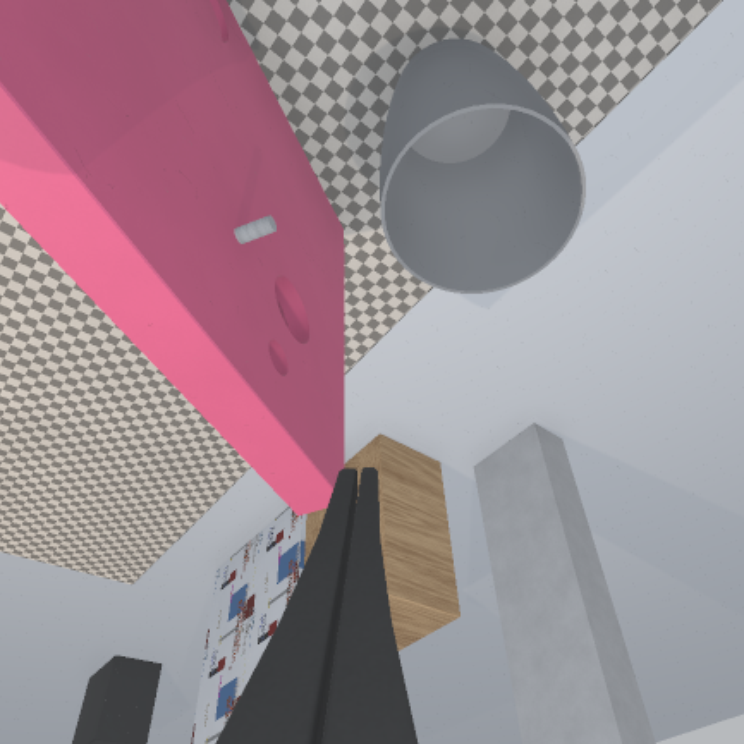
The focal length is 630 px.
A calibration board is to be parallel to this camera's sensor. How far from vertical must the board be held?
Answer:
46°
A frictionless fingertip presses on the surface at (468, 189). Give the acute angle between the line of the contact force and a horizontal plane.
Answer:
9°
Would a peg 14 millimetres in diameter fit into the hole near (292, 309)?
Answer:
Yes
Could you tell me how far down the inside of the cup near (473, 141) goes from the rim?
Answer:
107 millimetres
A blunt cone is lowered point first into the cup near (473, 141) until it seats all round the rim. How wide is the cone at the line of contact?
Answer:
84 millimetres
